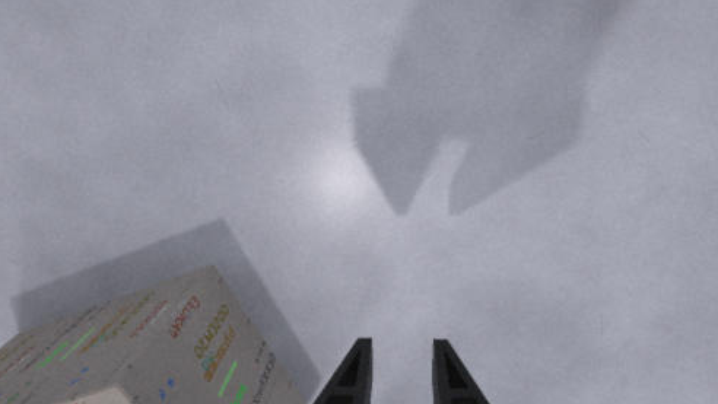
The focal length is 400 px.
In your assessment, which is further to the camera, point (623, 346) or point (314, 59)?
point (623, 346)

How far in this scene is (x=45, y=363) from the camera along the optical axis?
18.5 cm

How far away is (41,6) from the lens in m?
0.173

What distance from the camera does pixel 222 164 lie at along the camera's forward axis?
192mm

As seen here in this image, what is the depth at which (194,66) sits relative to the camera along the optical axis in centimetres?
17.6

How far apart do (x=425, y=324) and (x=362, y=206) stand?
77mm

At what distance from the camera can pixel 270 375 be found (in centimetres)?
22.4

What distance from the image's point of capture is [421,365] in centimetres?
22.9

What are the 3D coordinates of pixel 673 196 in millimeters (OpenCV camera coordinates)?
(147, -3, 177)

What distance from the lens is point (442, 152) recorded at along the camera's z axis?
7.07 inches

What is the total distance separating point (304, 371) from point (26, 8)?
212 millimetres

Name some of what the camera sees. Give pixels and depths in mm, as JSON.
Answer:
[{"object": "box", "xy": [123, 393], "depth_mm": 143}]

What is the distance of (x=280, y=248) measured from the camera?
20.7 cm

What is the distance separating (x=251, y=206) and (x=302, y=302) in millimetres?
59

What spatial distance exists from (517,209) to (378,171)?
0.068m

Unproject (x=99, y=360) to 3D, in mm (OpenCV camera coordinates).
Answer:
(-100, 62, 164)

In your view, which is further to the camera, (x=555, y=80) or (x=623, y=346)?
(x=623, y=346)
